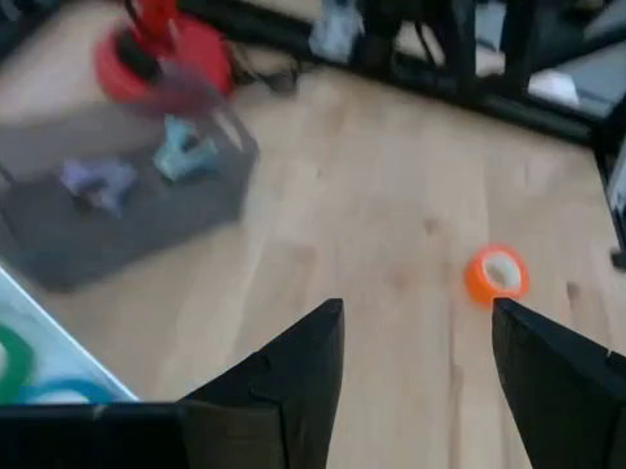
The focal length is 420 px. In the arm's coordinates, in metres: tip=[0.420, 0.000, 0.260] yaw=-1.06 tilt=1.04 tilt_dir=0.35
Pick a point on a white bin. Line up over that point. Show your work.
White bin: at (34, 341)
Spot straight below the gripper: below the picture
Gap right in the picture ≈ -0.192 m
Gap up in the picture ≈ 0.070 m
Picture right, in the arm's axes = (cos(yaw), sin(yaw)) = (cos(-1.06), sin(-1.06)) = (0.489, -0.872)
Picture up, in the arm's axes = (-sin(yaw), cos(yaw)) = (0.872, 0.489)
Move = gap right · picture right + gap up · picture up = -0.192 · (0.489, -0.872) + 0.070 · (0.872, 0.489) = (-0.033, 0.202) m
Goal = tip + move = (0.420, 0.000) + (-0.033, 0.202) = (0.387, 0.202) m
Length of the move = √((-0.033)² + 0.202²) = 0.205 m
Lined up to begin with (within 0.02 m)? 0.205 ≥ 0.02, so no
